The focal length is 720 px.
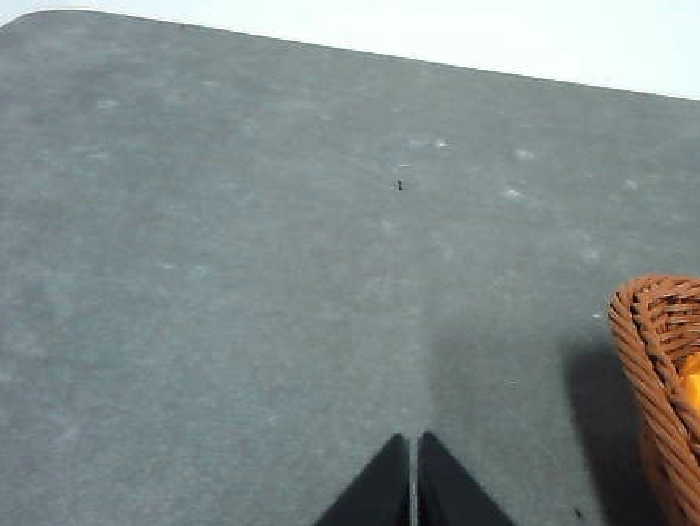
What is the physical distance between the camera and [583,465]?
28.5 cm

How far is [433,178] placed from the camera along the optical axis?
0.500 m

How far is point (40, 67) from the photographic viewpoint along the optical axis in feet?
1.929

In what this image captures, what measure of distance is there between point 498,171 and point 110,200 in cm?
26.3

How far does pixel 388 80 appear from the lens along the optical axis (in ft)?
2.188

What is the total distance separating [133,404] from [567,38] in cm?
58.3

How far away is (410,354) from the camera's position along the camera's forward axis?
0.336 metres

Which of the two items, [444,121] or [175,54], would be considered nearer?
[444,121]

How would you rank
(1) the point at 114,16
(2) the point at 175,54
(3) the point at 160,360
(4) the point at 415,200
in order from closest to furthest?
(3) the point at 160,360
(4) the point at 415,200
(2) the point at 175,54
(1) the point at 114,16

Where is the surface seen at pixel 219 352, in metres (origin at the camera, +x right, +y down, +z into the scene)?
(-0.057, 0.040, 0.324)

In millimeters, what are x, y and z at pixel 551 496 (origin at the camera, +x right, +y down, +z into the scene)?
(78, 90, 270)

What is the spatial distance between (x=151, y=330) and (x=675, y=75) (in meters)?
0.613

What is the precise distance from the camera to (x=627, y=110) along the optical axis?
0.675 m

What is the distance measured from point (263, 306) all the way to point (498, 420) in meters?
0.126

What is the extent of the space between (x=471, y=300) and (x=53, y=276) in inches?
8.10

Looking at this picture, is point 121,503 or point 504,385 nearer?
point 121,503

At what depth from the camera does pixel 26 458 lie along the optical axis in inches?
10.52

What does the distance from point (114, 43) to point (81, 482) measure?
1.619 ft

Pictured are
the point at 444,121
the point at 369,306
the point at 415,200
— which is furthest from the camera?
the point at 444,121

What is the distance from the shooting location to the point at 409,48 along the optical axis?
725 millimetres

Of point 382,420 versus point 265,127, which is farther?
point 265,127

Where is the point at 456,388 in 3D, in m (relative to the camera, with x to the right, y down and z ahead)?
(0.048, 0.056, 0.318)

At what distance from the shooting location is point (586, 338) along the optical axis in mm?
358
